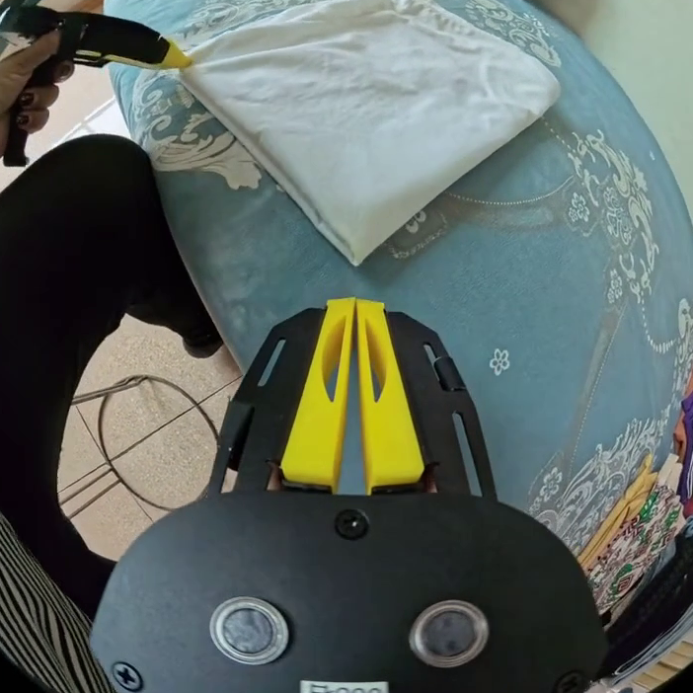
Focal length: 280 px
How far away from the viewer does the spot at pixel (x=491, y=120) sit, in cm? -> The spot at pixel (x=491, y=120) sits about 26.8 cm away.
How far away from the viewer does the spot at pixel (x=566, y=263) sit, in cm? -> The spot at pixel (x=566, y=263) sits about 30.7 cm away.
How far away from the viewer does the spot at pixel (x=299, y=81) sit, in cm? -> The spot at pixel (x=299, y=81) sits about 22.3 cm away.
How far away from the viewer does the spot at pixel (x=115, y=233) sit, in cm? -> The spot at pixel (x=115, y=233) sits about 20.6 cm away.
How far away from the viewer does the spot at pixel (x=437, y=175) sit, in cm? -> The spot at pixel (x=437, y=175) sits about 27.0 cm away.
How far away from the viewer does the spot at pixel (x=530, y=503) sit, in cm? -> The spot at pixel (x=530, y=503) sits about 31.1 cm away.
